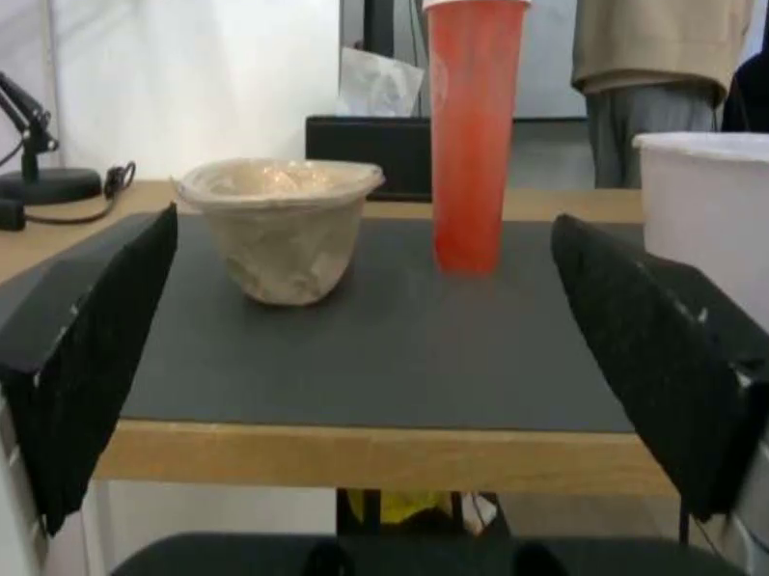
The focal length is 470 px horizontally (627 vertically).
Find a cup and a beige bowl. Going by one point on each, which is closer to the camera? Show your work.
Cup: pixel (474, 113), depth ≈ 37.8 cm
Beige bowl: pixel (282, 229), depth ≈ 29.8 cm
Compare the depths: 29.8 < 37.8
Closer: beige bowl
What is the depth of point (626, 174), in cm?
118.2
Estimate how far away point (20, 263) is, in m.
0.43
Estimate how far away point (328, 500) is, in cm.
99.2
